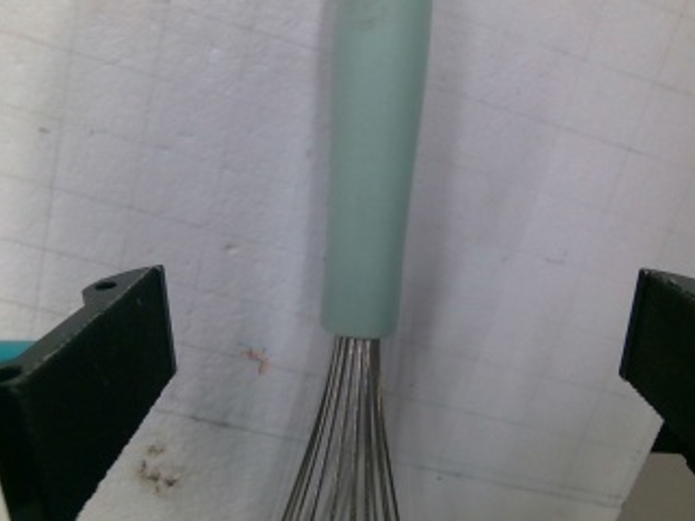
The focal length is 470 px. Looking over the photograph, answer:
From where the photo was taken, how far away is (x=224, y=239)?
14.5 centimetres

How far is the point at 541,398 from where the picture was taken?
0.534 ft

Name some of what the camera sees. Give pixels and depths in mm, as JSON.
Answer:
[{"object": "whisk", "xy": [374, 163], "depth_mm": 121}, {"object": "white worktop", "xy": [53, 131], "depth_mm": 136}]

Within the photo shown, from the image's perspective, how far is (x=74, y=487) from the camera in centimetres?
6.6

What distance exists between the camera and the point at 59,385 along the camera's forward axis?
63mm

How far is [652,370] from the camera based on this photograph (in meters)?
0.084

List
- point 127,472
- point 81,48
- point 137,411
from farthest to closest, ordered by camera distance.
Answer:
point 127,472 → point 81,48 → point 137,411

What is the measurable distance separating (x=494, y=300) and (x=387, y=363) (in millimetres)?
41

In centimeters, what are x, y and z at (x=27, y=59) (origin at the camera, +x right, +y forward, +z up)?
(-9.0, 13.1, 5.6)

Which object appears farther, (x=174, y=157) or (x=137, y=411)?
(x=174, y=157)

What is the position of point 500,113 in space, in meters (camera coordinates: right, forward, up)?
(0.046, 0.141, 0.044)

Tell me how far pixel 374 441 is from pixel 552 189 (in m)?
0.100

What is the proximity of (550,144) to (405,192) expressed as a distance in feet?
0.174

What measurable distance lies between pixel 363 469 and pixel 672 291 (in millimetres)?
116

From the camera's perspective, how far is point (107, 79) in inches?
5.25

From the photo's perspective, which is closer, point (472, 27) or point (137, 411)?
point (137, 411)

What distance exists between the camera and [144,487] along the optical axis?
0.534 ft

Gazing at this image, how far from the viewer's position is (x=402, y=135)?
12.2 centimetres
